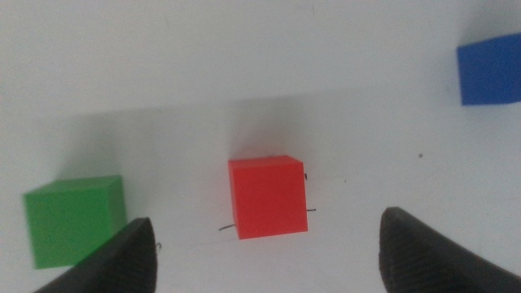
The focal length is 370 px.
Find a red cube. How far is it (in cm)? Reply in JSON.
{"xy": [268, 195], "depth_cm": 23.9}
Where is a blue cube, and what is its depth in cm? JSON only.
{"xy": [488, 68], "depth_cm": 29.8}
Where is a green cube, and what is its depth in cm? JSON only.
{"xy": [76, 220], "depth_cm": 23.2}
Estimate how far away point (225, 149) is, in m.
0.294
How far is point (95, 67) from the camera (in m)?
0.274
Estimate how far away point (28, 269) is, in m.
0.277
